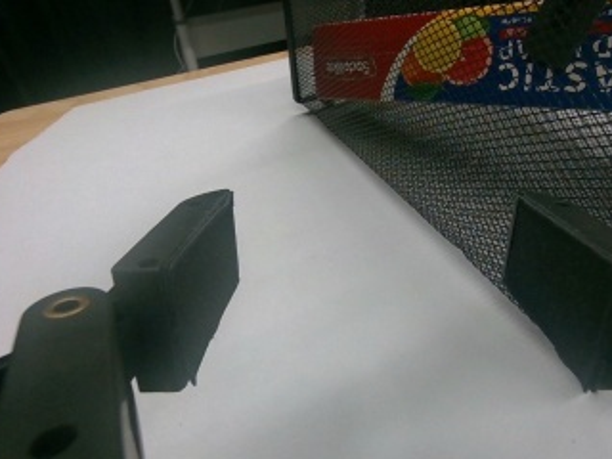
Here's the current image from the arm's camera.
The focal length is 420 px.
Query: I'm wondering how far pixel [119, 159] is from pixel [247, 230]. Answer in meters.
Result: 0.142
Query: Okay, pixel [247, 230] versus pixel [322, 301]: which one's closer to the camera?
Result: pixel [322, 301]
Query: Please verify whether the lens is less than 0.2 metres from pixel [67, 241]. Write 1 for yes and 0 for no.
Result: 0
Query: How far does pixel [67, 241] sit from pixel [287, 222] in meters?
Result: 0.133
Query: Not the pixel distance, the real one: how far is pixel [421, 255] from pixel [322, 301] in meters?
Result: 0.063
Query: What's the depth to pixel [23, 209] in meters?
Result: 0.293
